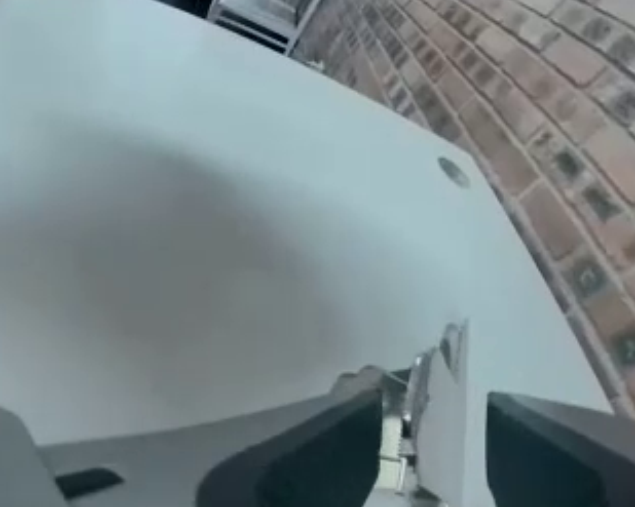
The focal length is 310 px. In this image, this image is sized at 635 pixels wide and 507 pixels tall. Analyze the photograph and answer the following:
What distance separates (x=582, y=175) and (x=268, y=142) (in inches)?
14.11

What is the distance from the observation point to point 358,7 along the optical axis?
1.12 m

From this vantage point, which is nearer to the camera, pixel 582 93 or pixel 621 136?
pixel 621 136

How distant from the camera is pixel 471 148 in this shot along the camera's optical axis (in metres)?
0.45

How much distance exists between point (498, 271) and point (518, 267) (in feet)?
0.16

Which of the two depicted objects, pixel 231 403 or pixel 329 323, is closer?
pixel 231 403

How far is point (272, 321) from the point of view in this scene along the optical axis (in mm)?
160

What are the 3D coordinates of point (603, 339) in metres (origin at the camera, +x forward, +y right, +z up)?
(0.233, 0.299, -0.106)

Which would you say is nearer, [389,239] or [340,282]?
[340,282]

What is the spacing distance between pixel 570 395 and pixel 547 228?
21.5 cm

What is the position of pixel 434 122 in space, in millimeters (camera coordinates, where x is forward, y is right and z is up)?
(551, 219, 265)

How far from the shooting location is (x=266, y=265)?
0.580 ft

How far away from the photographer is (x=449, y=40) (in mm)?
549

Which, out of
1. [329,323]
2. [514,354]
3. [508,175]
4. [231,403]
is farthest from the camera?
[508,175]

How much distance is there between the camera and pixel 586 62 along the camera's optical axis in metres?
0.27

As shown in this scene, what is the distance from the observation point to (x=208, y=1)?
3.923 ft

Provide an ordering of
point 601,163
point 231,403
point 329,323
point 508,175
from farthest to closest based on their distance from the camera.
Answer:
point 508,175 → point 601,163 → point 329,323 → point 231,403

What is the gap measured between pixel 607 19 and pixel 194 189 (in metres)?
0.55

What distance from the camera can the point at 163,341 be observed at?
0.14 meters

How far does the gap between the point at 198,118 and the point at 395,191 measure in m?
0.17

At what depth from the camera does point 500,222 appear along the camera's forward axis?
0.33 meters

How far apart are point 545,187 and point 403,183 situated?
0.713 ft

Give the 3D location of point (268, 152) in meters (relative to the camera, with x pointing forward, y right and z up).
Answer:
(0.227, -0.038, 0.071)
